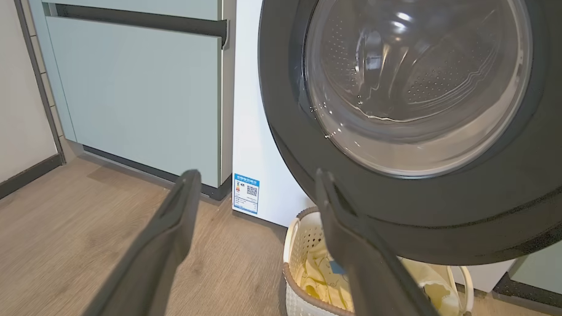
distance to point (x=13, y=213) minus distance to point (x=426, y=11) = 32.9 centimeters
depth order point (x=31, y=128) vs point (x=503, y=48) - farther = point (x=31, y=128)
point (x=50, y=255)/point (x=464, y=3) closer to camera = point (x=464, y=3)
